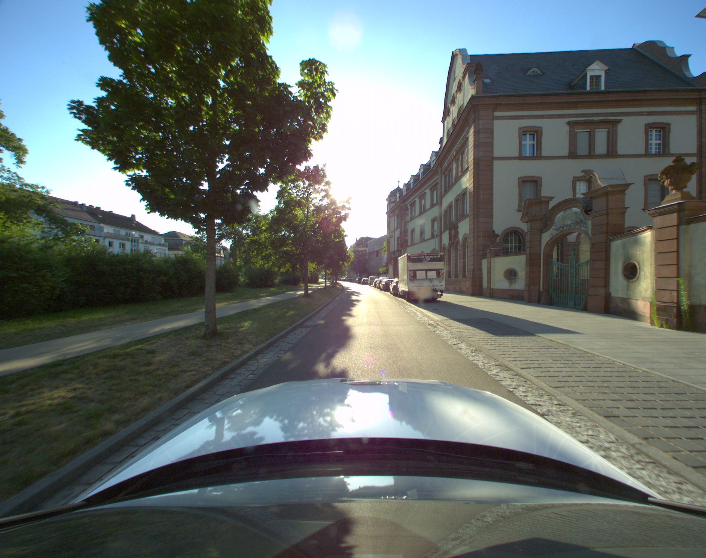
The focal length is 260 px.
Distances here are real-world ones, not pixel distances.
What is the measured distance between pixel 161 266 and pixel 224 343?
9.53 meters

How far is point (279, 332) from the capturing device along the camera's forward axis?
7.50 meters

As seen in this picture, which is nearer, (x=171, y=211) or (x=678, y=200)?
(x=171, y=211)

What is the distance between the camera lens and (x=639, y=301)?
8.70 meters

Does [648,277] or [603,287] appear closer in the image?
[648,277]

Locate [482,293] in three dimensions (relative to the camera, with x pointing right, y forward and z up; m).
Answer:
(9.66, 20.45, -1.21)

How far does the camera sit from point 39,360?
4.49 m

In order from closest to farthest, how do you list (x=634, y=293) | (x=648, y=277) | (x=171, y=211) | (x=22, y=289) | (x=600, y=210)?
(x=171, y=211), (x=22, y=289), (x=648, y=277), (x=634, y=293), (x=600, y=210)

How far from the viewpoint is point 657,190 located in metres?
20.2

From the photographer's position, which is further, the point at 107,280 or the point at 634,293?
the point at 107,280

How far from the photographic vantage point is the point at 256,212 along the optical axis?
19.6 ft

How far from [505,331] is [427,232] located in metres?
30.7

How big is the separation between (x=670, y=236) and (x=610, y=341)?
166 inches

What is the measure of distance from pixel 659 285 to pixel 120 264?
62.5ft

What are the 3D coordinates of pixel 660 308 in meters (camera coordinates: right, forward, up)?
(8.77, 7.67, -0.88)

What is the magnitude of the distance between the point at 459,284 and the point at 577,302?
11.9 meters

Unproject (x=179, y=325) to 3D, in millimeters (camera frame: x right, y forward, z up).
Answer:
(-5323, 7888, -1408)

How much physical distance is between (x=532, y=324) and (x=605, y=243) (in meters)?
5.86

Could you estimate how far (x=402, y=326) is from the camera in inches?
339

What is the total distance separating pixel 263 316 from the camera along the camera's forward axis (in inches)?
393

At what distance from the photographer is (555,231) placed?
14.1 m

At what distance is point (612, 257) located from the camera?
10.4 m

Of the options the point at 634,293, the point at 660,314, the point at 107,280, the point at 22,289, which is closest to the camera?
the point at 22,289
